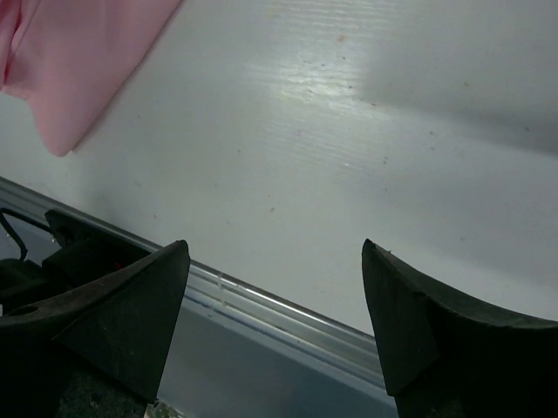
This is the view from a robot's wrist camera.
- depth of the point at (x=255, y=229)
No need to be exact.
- 32 cm
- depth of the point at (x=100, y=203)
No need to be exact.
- 42 cm
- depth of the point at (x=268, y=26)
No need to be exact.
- 21 cm
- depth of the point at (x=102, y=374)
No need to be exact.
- 8 cm
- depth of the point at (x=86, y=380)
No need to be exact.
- 7 cm
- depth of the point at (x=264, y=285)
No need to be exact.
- 36 cm
